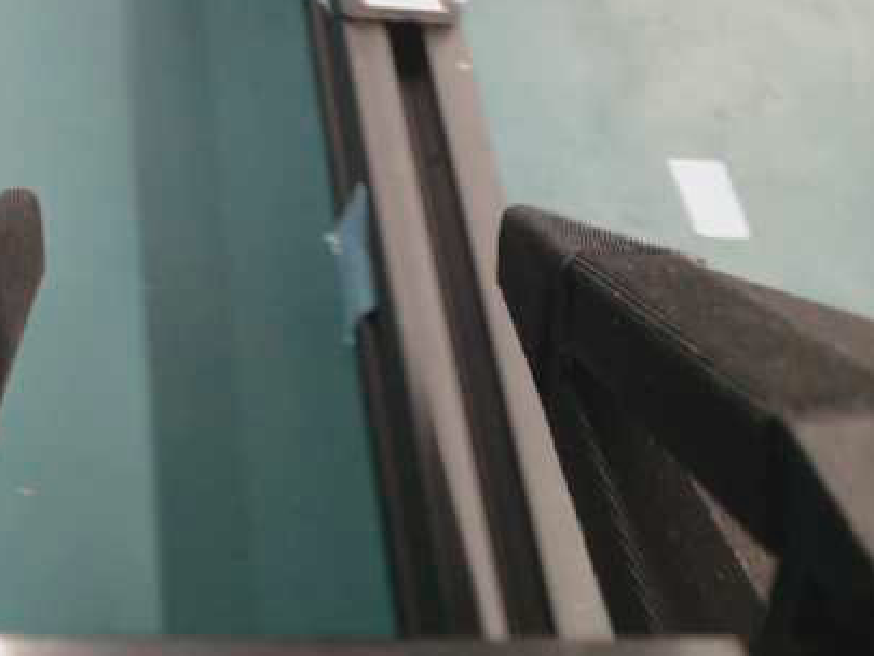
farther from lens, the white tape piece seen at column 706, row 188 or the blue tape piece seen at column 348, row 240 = white tape piece
